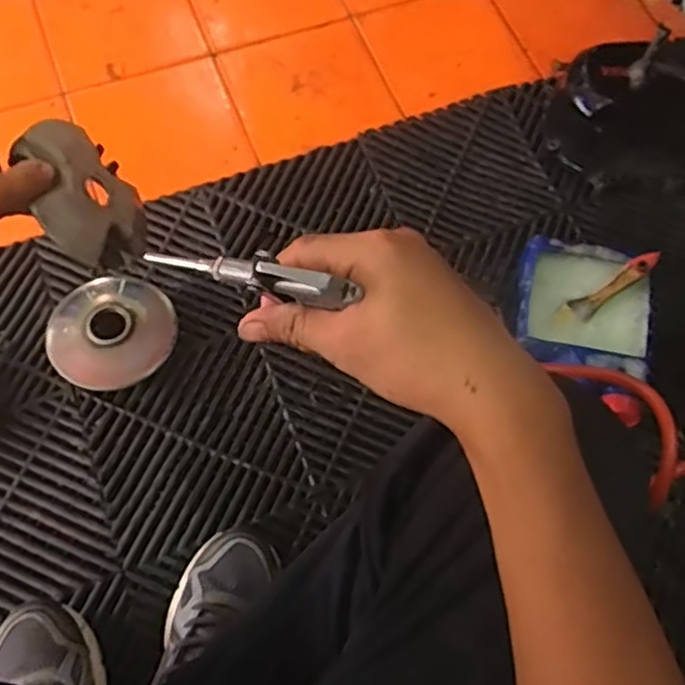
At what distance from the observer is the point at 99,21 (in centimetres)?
94.1

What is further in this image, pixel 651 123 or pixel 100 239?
pixel 651 123

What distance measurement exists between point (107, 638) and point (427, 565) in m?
0.421

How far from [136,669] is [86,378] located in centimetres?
28.9

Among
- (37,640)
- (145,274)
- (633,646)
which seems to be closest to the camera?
(633,646)

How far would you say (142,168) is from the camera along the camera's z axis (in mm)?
867

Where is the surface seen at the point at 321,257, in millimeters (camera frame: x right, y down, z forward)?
(-10, -40, 328)

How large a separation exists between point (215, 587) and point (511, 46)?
0.766 m

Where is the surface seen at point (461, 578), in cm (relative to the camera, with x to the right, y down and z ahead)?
(6.0, 11.9, 35.0)

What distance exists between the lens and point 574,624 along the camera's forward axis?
0.286 metres

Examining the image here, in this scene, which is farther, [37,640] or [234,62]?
[234,62]

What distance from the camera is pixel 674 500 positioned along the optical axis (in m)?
0.702

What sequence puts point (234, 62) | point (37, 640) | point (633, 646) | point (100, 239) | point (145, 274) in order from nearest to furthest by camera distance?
point (633, 646)
point (100, 239)
point (37, 640)
point (145, 274)
point (234, 62)

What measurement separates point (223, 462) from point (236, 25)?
0.591m

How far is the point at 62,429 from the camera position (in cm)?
73.5

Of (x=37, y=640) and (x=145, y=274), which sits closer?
(x=37, y=640)

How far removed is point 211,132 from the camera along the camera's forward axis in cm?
89.0

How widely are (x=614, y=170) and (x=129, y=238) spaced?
0.620m

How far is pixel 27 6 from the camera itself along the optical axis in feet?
3.209

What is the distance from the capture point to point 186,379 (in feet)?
2.486

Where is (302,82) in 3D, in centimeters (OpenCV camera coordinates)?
(-5.2, -33.5, 91.2)

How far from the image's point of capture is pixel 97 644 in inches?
25.40

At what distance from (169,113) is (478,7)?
0.443 metres
